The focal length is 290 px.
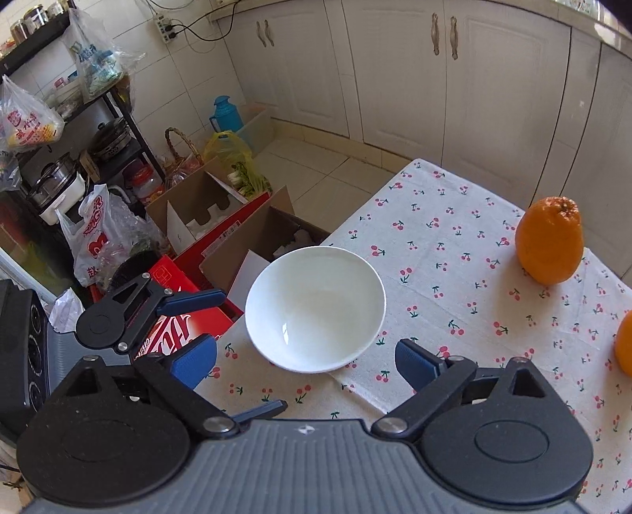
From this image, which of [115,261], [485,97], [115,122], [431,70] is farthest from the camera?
[115,122]

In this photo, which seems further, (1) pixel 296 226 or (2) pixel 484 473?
(1) pixel 296 226

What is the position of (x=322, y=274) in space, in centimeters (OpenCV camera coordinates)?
(1.4, 0.3, 26.1)

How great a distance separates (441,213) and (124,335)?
344mm

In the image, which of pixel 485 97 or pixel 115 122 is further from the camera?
pixel 115 122

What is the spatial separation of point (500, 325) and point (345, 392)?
0.161 m

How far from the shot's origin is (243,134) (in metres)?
1.379

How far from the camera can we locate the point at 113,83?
71.5cm

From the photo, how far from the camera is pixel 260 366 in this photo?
264mm

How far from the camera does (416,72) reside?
2.498 feet

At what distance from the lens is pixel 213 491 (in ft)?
0.116

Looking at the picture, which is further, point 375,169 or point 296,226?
point 375,169

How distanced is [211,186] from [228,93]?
3.056 feet

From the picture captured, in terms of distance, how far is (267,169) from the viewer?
1432 millimetres

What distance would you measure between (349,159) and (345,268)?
122.2 cm

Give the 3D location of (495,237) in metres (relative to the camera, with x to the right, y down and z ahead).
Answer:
(0.219, -0.039, 0.287)

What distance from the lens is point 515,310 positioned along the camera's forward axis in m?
0.237

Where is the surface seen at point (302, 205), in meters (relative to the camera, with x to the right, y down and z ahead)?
(-0.014, -0.280, 1.233)

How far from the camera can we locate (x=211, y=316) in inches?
18.69

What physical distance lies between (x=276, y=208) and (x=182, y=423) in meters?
0.676

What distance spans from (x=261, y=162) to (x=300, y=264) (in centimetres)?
136.4

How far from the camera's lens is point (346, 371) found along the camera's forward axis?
0.806 ft

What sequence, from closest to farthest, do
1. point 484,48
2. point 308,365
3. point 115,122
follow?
point 308,365 < point 484,48 < point 115,122
